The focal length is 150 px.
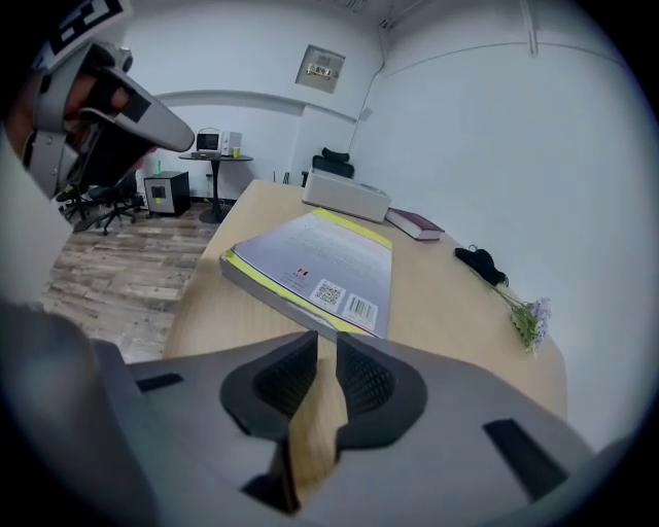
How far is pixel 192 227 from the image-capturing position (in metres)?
1.333

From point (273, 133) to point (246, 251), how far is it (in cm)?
210.0

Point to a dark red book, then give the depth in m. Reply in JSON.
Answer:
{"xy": [415, 222], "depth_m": 0.452}

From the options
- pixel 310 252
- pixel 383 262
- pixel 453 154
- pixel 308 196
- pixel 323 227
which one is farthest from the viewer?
pixel 453 154

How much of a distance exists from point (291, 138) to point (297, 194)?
5.704 ft

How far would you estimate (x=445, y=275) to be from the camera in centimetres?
31.6

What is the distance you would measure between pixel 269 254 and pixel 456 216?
973 mm

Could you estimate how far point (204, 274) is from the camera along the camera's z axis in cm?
14.7

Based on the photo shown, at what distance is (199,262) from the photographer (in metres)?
0.156

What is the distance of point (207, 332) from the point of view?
4.08 inches

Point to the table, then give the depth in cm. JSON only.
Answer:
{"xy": [454, 318], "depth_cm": 20.0}

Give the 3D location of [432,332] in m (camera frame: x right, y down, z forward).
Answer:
(0.136, 0.096, 0.168)

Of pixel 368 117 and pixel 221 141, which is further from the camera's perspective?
pixel 368 117

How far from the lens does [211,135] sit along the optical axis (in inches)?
41.38

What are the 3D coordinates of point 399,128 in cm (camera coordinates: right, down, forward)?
(61.7, -113.7, 104.9)

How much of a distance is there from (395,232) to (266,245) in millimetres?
397

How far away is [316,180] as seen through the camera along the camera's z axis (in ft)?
1.259

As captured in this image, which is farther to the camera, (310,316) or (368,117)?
(368,117)

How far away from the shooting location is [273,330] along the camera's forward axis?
0.126m

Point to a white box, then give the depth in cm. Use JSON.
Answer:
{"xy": [346, 195], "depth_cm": 41.0}
